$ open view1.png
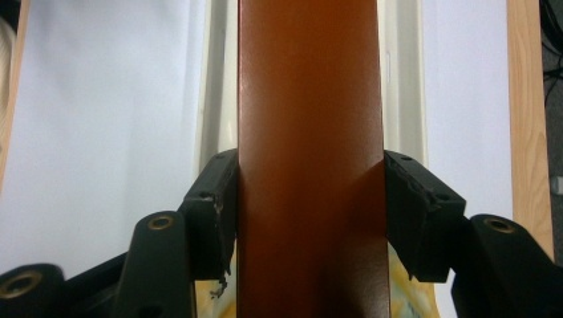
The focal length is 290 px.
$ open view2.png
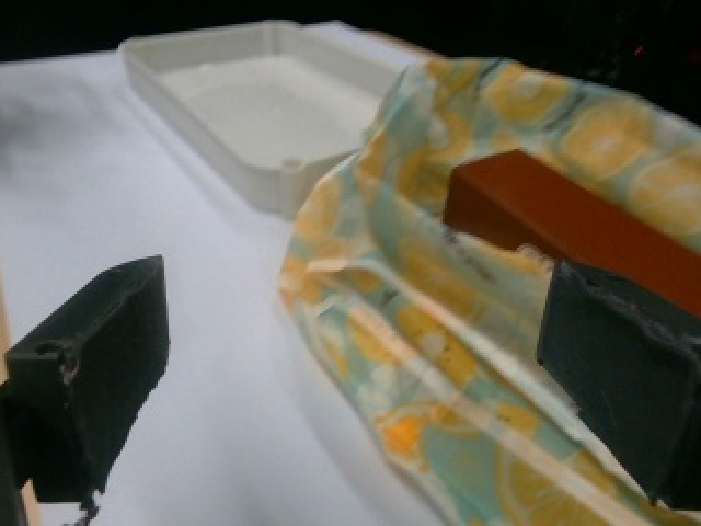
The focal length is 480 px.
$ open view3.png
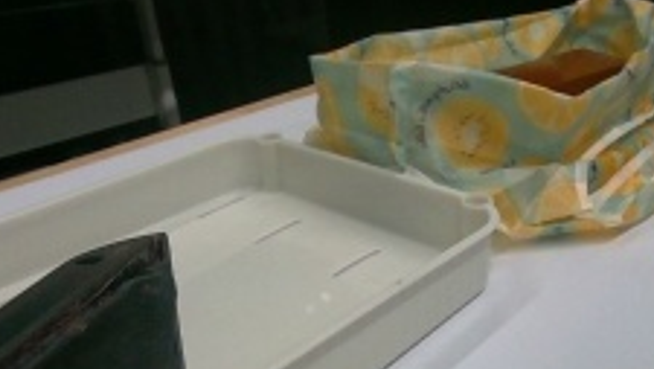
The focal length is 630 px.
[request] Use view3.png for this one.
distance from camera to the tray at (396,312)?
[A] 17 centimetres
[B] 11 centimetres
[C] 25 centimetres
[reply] [C] 25 centimetres
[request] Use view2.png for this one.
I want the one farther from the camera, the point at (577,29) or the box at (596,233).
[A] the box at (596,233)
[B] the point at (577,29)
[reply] [B] the point at (577,29)
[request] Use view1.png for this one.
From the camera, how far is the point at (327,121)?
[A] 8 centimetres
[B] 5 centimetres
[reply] [A] 8 centimetres
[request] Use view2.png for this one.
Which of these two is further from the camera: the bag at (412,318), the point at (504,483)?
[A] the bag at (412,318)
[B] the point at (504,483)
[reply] [A] the bag at (412,318)
